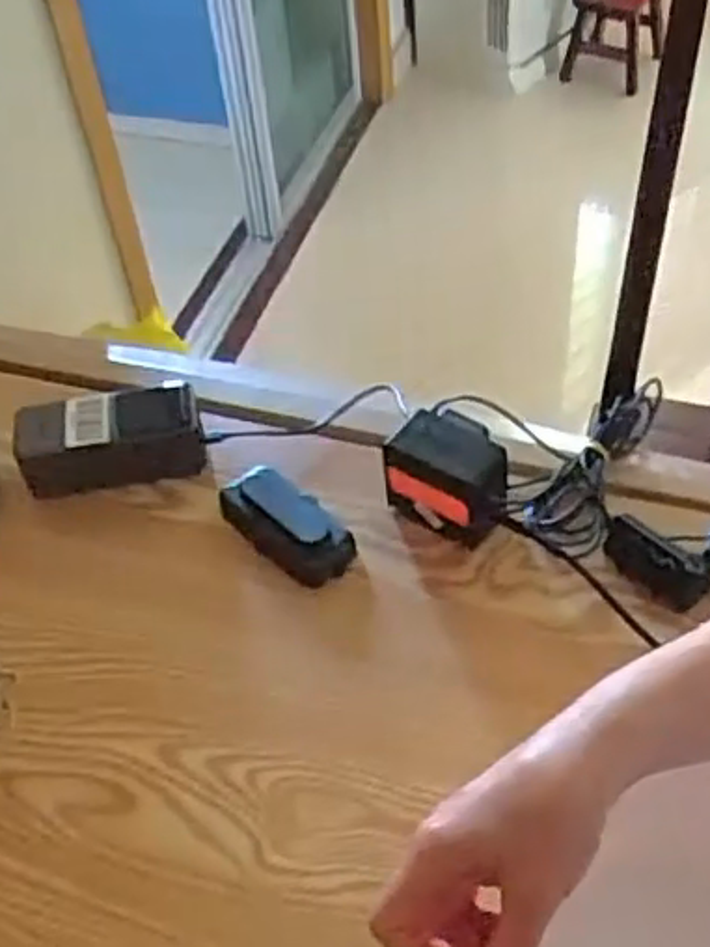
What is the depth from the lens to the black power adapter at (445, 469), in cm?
74.7
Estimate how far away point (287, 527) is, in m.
0.73
